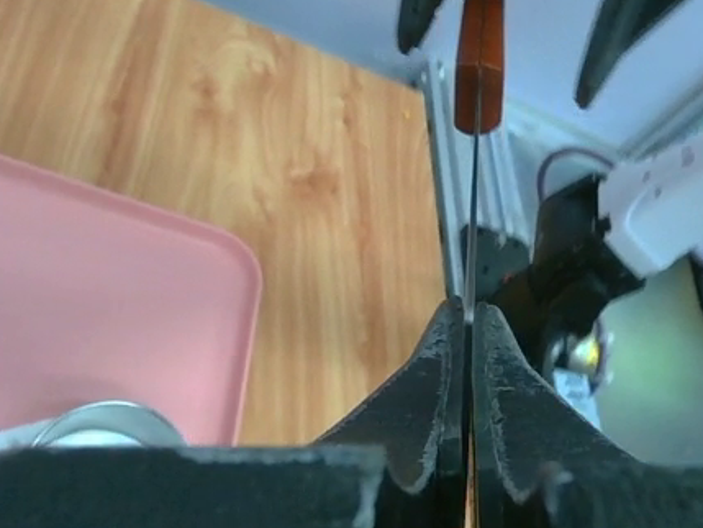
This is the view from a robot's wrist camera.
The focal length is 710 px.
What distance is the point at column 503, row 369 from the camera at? 4.0 in.
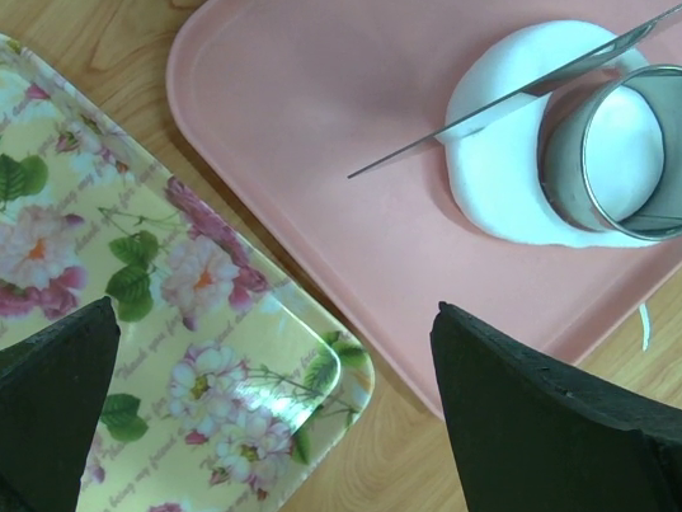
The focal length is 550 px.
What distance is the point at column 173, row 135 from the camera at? 8.4 in.
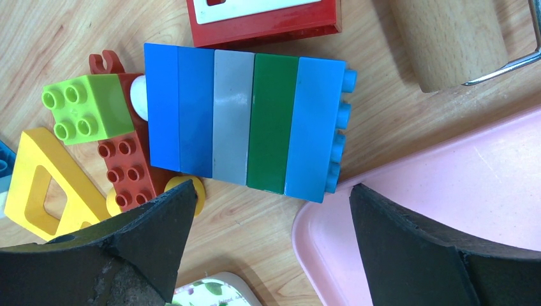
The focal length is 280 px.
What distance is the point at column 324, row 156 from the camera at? 4.8 in.
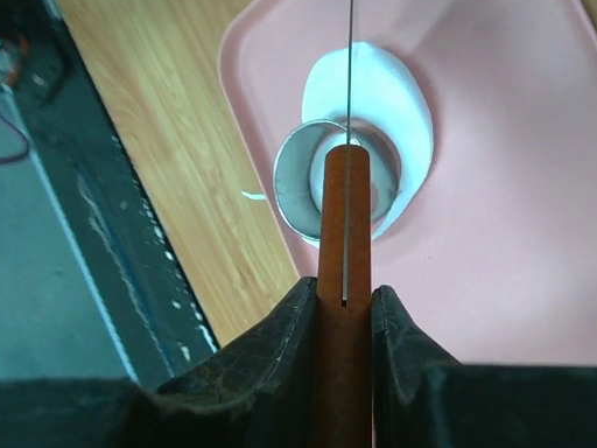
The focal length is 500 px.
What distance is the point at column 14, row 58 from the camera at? 21.4 in.
